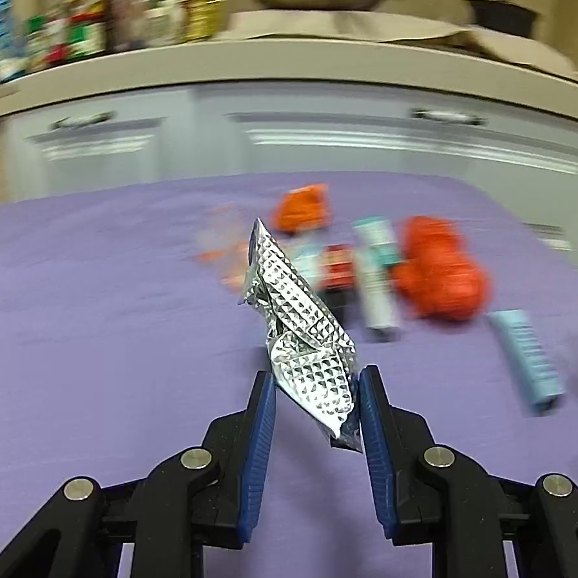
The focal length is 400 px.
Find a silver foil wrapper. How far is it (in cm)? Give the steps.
Pixel: (312, 354)
Opposite edges: (271, 363), (333, 316)
Size in the image = sqrt((333 - 271)^2 + (363 - 316)^2) = 78 px
Actual size ≈ 2.6 cm
Depth = focal length * actual size / size in the image = 400 * 2.6 / 78 = 13.3 cm
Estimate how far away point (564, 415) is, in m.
0.189
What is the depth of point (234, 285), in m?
0.284
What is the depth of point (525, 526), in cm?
6.1
